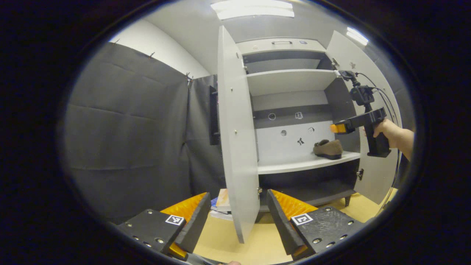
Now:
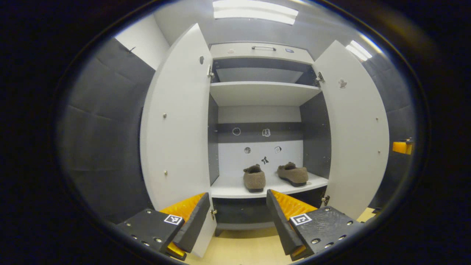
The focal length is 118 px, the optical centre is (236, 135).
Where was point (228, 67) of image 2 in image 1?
[255, 61]
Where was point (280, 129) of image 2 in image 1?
[311, 111]
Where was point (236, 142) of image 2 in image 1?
[273, 126]
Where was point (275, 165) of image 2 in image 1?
[311, 144]
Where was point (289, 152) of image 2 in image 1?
[321, 132]
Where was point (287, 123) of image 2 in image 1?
[316, 106]
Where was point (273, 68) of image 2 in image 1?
[293, 58]
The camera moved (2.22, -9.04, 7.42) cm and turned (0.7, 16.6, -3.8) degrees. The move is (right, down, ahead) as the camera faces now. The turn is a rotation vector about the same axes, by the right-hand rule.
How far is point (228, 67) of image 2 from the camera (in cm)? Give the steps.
Match in image 1: (255, 61)
Lens distortion: too large to triangulate
Depth by eye ≈ 49.7 cm
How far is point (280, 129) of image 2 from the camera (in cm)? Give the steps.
Match in image 1: (311, 111)
Lens distortion: too large to triangulate
Depth by eye ≈ 63.8 cm
